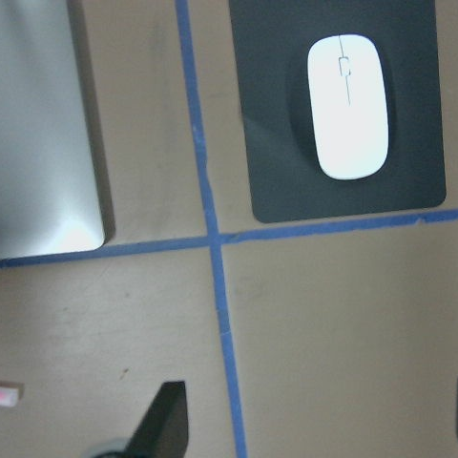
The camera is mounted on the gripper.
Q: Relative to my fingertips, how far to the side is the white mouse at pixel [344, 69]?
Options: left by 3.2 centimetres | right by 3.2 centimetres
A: right by 3.2 centimetres
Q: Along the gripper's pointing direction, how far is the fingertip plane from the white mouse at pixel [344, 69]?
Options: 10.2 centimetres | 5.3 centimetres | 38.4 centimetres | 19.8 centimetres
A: 19.8 centimetres
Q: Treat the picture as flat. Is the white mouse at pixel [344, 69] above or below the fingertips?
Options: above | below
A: above
